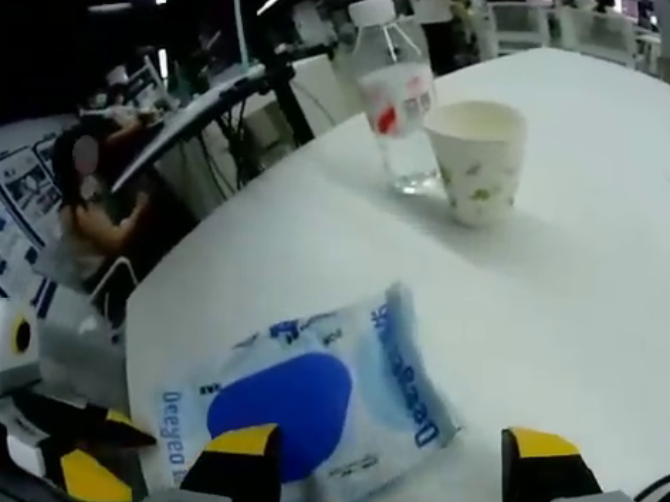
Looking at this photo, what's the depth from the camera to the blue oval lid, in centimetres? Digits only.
16.5

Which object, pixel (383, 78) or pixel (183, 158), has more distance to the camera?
pixel (183, 158)

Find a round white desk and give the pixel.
(598, 219)

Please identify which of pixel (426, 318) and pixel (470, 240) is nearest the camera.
pixel (426, 318)

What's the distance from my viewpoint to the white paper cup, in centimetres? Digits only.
16.5

